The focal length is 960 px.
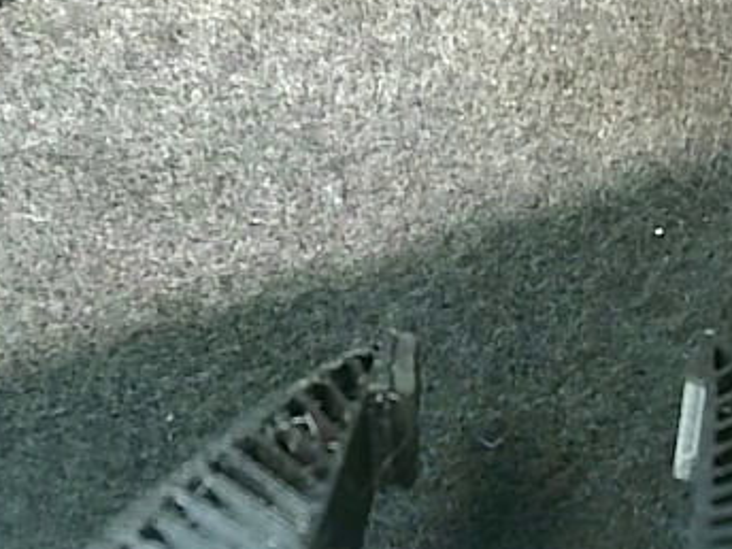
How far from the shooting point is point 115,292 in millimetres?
176

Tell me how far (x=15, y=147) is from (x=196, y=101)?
0.035 meters

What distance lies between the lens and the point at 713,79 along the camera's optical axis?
157mm

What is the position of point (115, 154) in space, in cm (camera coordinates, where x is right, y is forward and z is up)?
(-4.5, 17.7, 2.2)

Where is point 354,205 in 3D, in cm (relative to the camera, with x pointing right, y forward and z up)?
(-0.2, 16.8, 1.2)

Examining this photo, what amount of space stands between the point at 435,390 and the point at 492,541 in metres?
0.026

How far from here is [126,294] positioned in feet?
0.576

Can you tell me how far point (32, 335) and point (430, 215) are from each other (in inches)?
2.92

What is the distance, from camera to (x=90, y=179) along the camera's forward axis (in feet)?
0.584

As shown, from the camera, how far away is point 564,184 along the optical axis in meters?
0.161

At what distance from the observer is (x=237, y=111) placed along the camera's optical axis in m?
0.173

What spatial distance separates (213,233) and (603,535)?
0.274 feet

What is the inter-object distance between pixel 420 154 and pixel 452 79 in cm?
1.4

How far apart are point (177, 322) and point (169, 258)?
0.037 feet

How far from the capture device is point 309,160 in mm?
170

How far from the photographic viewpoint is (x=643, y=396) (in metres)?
0.158

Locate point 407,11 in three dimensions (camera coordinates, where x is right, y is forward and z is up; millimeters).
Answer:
(7, 168, 46)

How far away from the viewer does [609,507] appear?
15.9 centimetres
